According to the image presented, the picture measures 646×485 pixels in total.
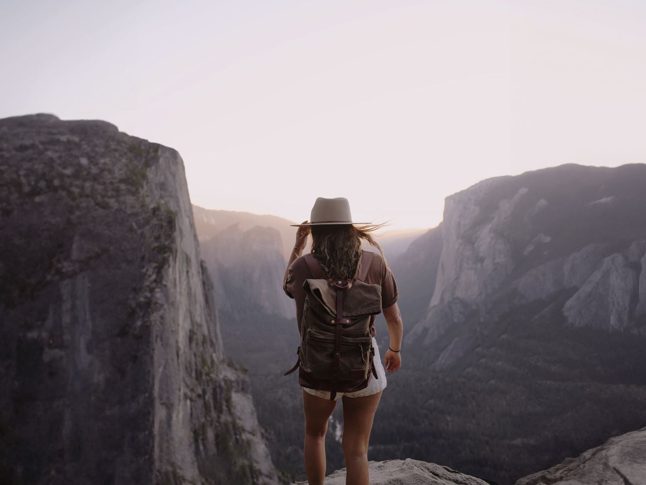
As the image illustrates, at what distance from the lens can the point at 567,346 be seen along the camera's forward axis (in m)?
67.5

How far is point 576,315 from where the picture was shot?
238 feet

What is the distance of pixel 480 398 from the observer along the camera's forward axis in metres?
61.1

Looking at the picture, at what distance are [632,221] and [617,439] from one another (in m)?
83.5

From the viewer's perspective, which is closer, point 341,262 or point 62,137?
point 341,262

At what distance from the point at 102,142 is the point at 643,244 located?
78305mm

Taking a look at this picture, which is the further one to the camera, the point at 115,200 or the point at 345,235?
the point at 115,200

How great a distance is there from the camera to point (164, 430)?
18603 mm

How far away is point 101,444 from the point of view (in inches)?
661

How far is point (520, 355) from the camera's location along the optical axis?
7076 centimetres

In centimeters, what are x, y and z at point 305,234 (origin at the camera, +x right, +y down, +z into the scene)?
(-18, -9, 454)

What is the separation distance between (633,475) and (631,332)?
72.1m

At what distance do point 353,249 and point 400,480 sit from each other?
4.50 metres

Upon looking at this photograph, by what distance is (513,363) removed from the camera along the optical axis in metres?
69.6

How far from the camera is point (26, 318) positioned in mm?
17727

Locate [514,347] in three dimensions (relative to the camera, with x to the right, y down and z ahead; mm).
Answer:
(33719, 18444, 73931)

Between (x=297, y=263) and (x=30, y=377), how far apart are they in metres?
17.8

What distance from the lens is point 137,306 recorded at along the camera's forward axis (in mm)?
18855

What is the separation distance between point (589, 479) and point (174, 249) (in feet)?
61.7

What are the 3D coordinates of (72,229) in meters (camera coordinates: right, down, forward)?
(-10.97, -0.58, 19.24)

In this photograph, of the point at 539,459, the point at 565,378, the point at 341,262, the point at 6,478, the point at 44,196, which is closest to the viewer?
the point at 341,262

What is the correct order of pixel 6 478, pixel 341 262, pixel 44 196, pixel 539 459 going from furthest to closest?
pixel 539 459
pixel 44 196
pixel 6 478
pixel 341 262

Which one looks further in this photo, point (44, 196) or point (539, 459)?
point (539, 459)
